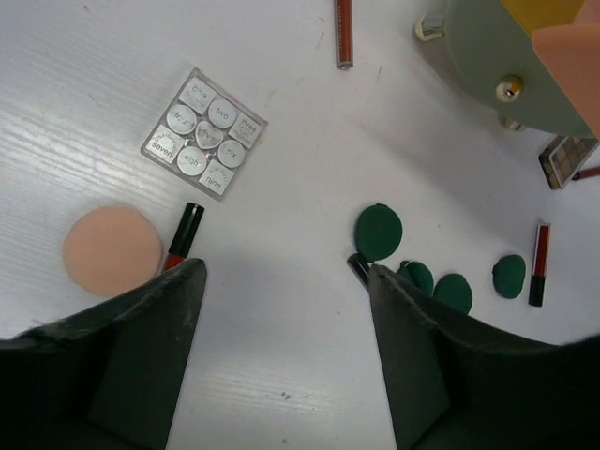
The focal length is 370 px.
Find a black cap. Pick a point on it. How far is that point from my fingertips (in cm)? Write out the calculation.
Where the fingertips would meet: pixel (285, 269), depth ≈ 14.9 cm
Black cap: pixel (180, 247), depth ≈ 25.7 cm
Forward = object depth − fingertip depth = 25.7 − 14.9 = 10.8 cm
Right of the fingertips ≈ -7.8 cm
Down from the fingertips ≈ -0.3 cm
Total distance = √(forward² + right² + down²) = √(10.8² + (-7.8)² + (-0.3)²) = 13.3 cm
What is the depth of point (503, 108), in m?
0.355
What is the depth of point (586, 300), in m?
0.512
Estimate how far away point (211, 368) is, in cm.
28.2
